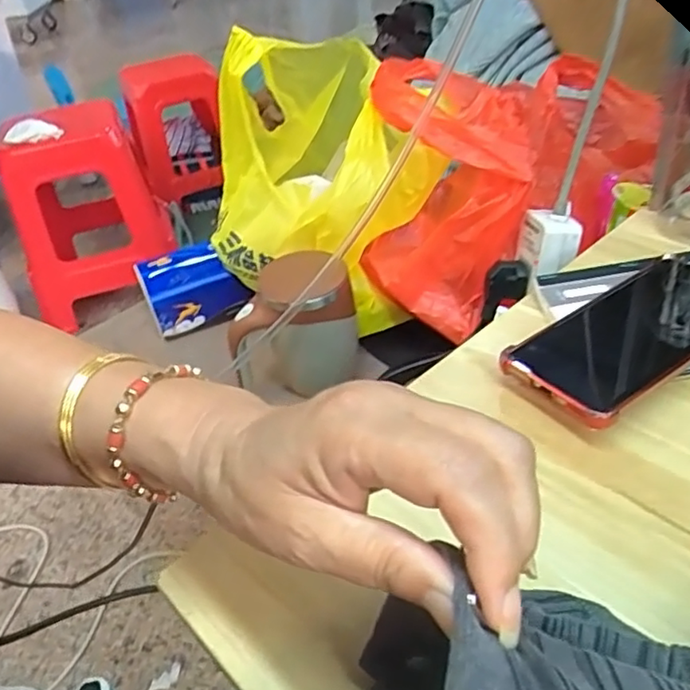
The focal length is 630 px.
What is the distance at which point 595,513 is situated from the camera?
31.9 centimetres

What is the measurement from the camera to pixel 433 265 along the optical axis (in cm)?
61.6

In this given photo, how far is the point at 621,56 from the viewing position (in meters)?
0.732

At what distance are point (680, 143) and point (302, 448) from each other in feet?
1.408

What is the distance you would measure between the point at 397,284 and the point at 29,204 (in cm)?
125.7

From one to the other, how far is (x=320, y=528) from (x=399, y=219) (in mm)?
492

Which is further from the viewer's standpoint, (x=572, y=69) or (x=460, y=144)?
(x=572, y=69)

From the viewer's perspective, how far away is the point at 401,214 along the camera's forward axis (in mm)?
638

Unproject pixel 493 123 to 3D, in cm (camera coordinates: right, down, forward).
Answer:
(12.9, -19.2, 55.0)

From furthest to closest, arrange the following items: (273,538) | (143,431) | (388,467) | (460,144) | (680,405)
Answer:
(460,144) > (680,405) > (143,431) > (273,538) > (388,467)

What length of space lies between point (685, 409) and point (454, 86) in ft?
1.251

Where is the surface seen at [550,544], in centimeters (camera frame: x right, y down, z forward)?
(10.1, 9.8, 31.0)

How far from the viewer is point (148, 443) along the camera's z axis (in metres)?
0.248

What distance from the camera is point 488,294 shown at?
0.585 metres

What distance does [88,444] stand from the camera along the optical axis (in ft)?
0.892

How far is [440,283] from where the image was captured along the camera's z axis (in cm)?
62.4

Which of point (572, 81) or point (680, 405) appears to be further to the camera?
point (572, 81)

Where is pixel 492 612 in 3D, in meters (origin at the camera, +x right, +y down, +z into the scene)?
(0.040, 0.072, 0.170)

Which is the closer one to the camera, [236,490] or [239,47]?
[236,490]

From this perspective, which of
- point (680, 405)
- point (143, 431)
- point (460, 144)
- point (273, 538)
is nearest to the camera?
point (273, 538)

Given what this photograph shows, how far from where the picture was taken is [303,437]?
0.642 feet

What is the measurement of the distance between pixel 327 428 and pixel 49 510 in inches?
49.36
